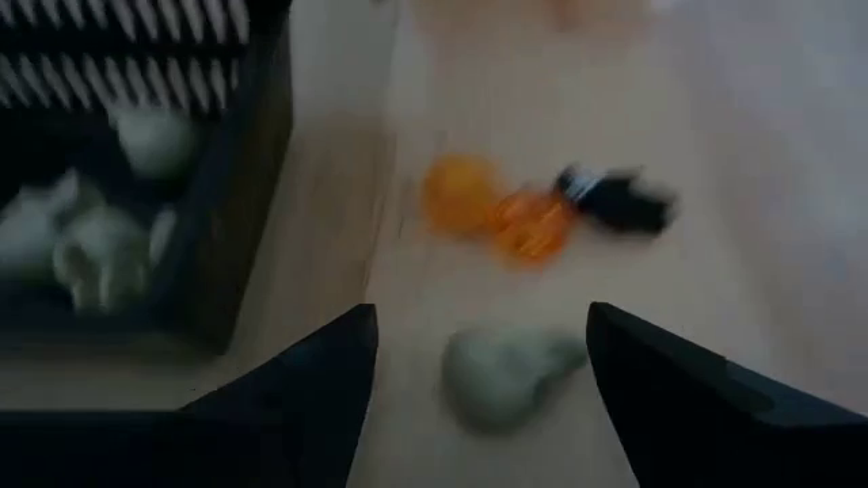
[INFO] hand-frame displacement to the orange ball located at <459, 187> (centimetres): 0 to the left, 3 up and 3 forward
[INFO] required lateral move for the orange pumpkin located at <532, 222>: right
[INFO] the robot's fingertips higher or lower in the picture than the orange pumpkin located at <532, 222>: lower
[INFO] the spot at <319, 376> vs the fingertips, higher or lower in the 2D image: lower
